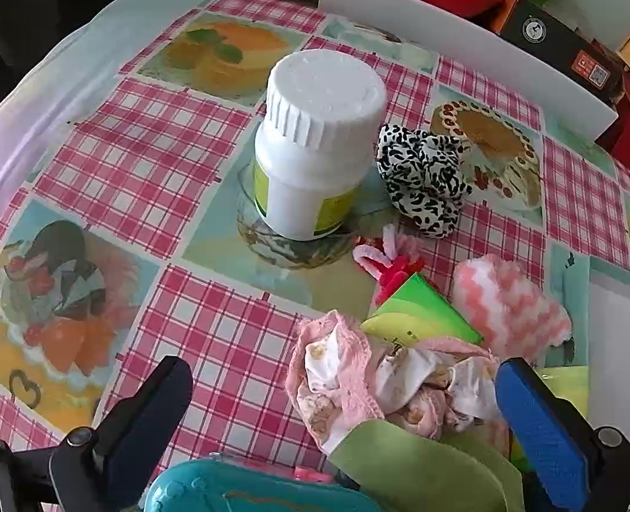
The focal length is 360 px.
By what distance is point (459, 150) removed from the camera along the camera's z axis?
0.224 m

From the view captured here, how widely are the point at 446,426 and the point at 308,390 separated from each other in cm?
6.1

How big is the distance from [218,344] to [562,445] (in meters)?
0.164

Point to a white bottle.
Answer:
[314, 141]

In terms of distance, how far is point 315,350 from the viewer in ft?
0.499

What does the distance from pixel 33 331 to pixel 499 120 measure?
398 mm

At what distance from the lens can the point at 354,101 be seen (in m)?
0.133

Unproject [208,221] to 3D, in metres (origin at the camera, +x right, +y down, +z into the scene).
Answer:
(-0.064, -0.021, 0.212)

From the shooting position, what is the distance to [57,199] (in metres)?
0.194

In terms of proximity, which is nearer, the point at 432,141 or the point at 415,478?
the point at 415,478

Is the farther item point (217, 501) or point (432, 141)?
point (432, 141)

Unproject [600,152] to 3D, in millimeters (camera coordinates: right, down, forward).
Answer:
(325, -121, 307)

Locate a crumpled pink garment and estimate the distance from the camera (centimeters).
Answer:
(384, 382), 12.7 centimeters

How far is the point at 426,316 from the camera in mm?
161

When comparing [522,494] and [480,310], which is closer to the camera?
[522,494]

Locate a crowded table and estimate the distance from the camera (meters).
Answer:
(149,159), 0.219 meters

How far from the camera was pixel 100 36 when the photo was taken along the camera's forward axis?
0.264 m

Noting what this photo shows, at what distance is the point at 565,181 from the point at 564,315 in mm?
152

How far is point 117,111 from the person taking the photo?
230mm

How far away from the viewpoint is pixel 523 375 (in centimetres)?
8.7
